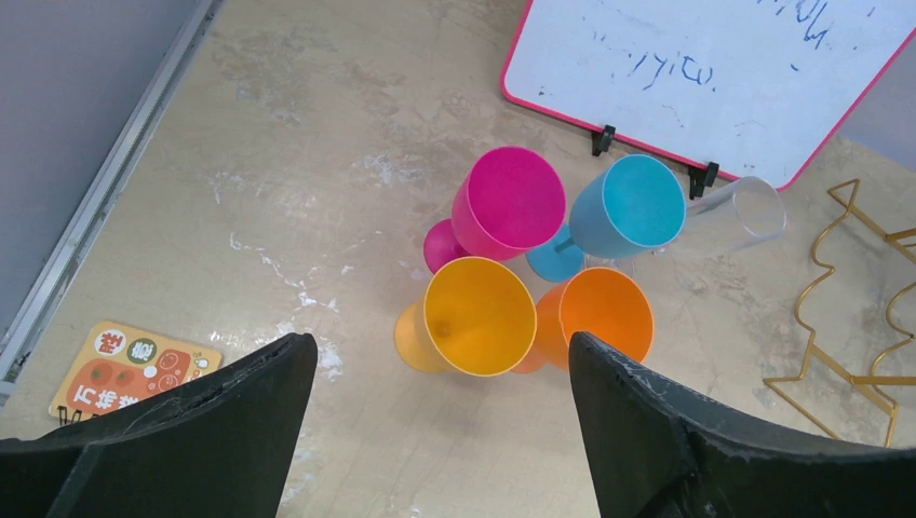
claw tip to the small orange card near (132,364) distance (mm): 370
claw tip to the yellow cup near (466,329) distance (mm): 277
